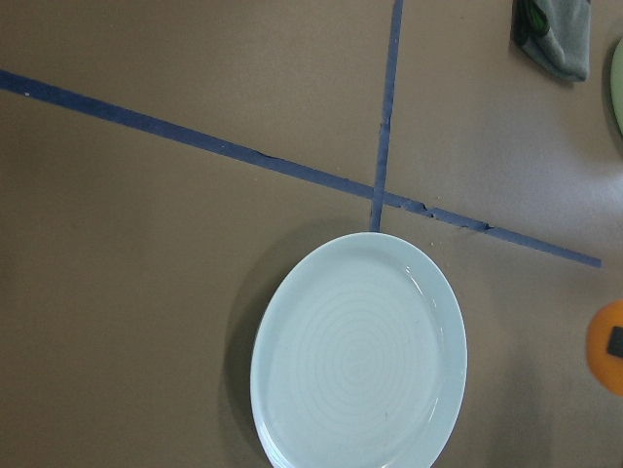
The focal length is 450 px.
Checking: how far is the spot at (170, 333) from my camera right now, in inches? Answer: The camera is 10.6 inches from the spot at (170, 333).
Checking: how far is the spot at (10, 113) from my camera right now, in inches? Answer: The camera is 9.2 inches from the spot at (10, 113).
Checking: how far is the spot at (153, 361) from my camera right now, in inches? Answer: The camera is 10.3 inches from the spot at (153, 361).
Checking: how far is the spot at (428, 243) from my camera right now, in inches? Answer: The camera is 15.0 inches from the spot at (428, 243).
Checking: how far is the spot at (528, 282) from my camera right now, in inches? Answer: The camera is 17.5 inches from the spot at (528, 282).
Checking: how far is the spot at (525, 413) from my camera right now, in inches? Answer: The camera is 17.0 inches from the spot at (525, 413).
